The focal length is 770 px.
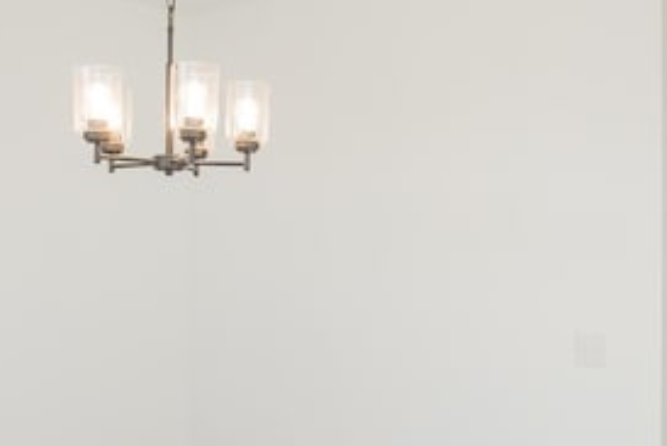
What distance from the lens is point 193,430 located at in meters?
4.37

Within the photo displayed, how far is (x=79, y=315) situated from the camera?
153 inches

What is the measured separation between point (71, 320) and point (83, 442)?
2.00ft

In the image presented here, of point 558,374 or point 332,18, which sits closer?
point 558,374

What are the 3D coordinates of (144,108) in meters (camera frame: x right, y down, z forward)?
(-1.00, -0.61, 4.15)

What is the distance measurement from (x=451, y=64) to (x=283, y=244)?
4.19ft

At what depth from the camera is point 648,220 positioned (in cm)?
267

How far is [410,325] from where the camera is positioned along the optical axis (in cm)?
339

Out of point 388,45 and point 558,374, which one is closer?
point 558,374

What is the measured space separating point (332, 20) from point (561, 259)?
1620mm

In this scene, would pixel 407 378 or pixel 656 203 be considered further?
pixel 407 378

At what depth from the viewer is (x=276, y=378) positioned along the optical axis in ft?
12.9

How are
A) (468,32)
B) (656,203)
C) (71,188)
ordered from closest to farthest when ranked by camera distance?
(656,203) < (468,32) < (71,188)

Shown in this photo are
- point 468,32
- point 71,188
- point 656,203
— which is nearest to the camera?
point 656,203

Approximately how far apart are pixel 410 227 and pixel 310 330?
2.57 ft

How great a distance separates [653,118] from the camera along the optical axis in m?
2.66

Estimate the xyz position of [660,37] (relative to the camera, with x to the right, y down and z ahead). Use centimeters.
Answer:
(114, -65, 266)

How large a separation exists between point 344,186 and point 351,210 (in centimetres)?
12

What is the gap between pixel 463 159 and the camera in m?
3.20

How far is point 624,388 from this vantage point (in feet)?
8.99

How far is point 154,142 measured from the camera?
4.21m

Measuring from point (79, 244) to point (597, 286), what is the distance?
2473 mm

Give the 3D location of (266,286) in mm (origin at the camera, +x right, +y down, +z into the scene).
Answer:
(-339, 324, 4003)
